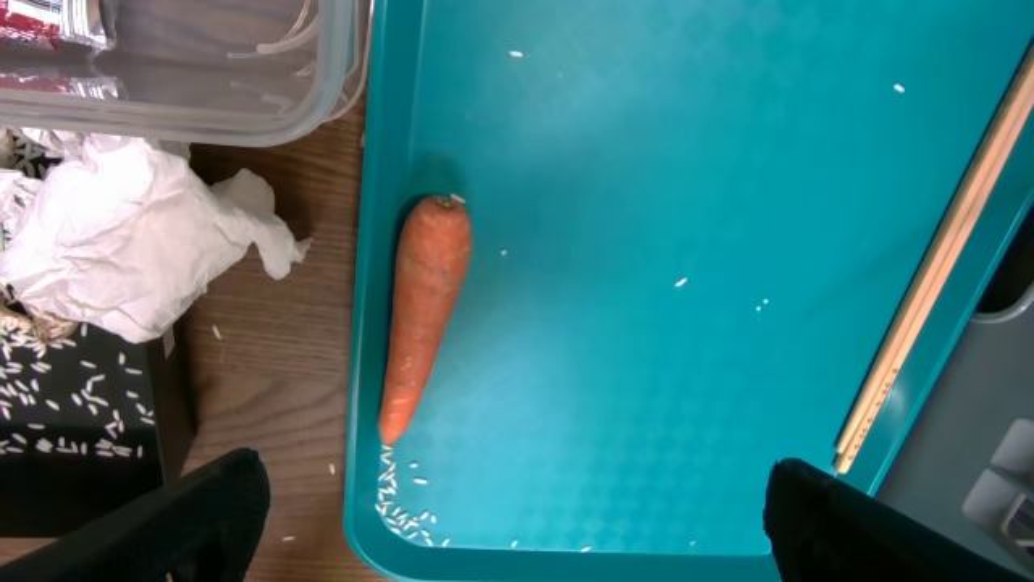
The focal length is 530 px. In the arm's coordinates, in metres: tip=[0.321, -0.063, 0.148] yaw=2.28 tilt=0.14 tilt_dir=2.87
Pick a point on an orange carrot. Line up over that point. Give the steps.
Orange carrot: pixel (424, 307)
Where the gripper would land: (476, 241)
Gap right in the image ≈ -0.024 m
Gap up in the image ≈ -0.022 m
Image right, in the arm's axes = (cos(yaw), sin(yaw)) = (cos(2.28), sin(2.28)) = (-0.651, 0.759)
Image up, in the arm's axes = (-sin(yaw), cos(yaw)) = (-0.759, -0.651)
Move = gap right · image right + gap up · image up = -0.024 · (-0.651, 0.759) + (-0.022) · (-0.759, -0.651) = (0.032, -0.004) m
Target = tip + move = (0.321, -0.063) + (0.032, -0.004) = (0.353, -0.067) m
Length of the move = √(0.032² + (-0.004)²) = 0.032 m
Lined up before the move (within 0.02 m)? 0.032 ≥ 0.02, so no
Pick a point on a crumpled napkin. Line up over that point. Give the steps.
Crumpled napkin: pixel (112, 243)
Where the gripper would land: (476, 241)
Gap right in the image ≈ -0.117 m
Gap up in the image ≈ 0.019 m
Image right, in the arm's axes = (cos(yaw), sin(yaw)) = (cos(2.28), sin(2.28)) = (-0.651, 0.759)
Image up, in the arm's axes = (-sin(yaw), cos(yaw)) = (-0.759, -0.651)
Move = gap right · image right + gap up · image up = -0.117 · (-0.651, 0.759) + 0.019 · (-0.759, -0.651) = (0.062, -0.101) m
Target = tip + move = (0.321, -0.063) + (0.062, -0.101) = (0.383, -0.164) m
Length of the move = √(0.062² + (-0.101)²) = 0.119 m
Lined up before the move (within 0.02 m)? 0.119 ≥ 0.02, so no
